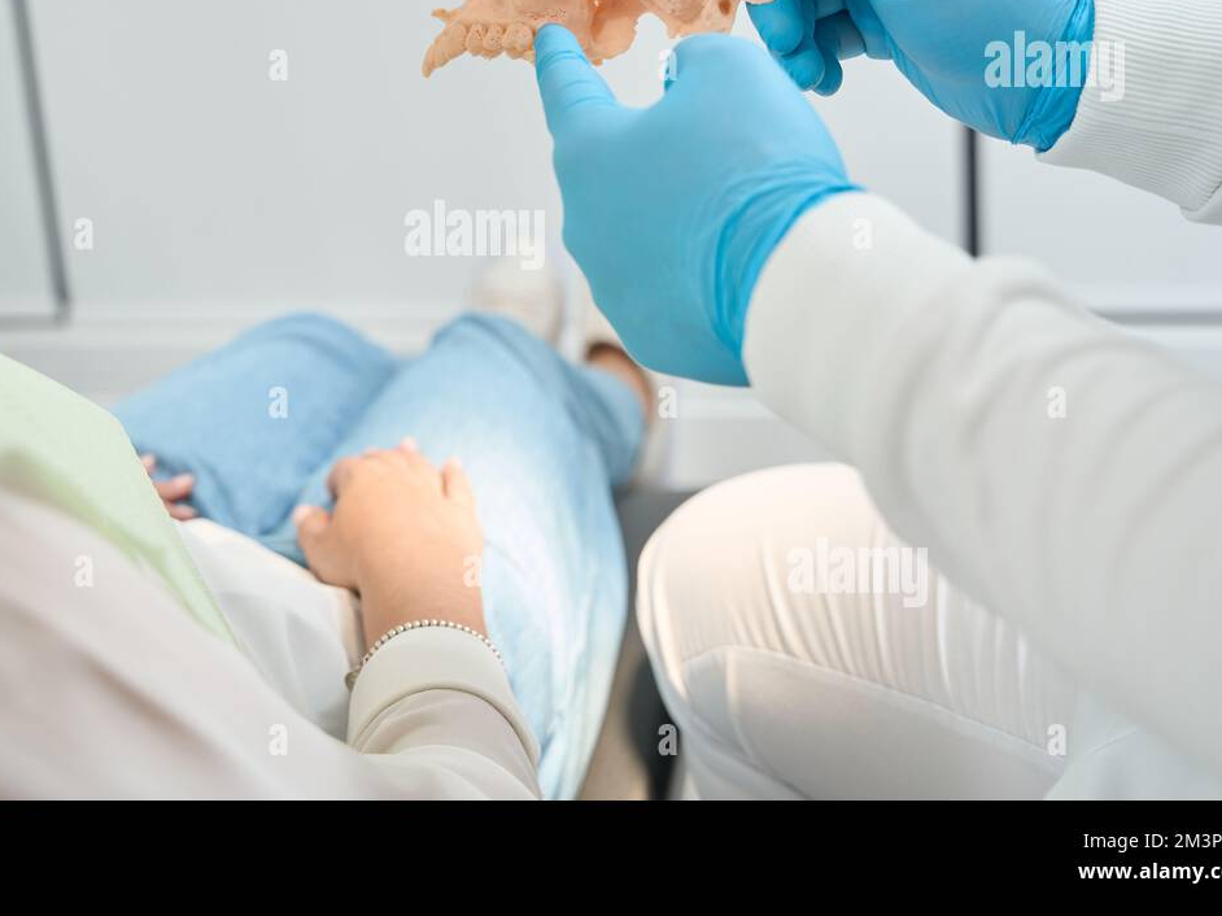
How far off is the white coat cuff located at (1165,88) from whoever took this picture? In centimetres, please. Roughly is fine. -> It's about 85 centimetres away.
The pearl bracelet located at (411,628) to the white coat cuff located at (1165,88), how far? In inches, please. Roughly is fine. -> About 15 inches apart.
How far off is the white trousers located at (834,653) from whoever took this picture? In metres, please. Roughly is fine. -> That's 0.89 metres.
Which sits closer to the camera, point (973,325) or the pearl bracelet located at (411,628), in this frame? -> Point (973,325), by the look of it.
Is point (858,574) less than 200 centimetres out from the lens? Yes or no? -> Yes
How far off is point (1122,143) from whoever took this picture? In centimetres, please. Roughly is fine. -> Point (1122,143) sits about 85 centimetres away.
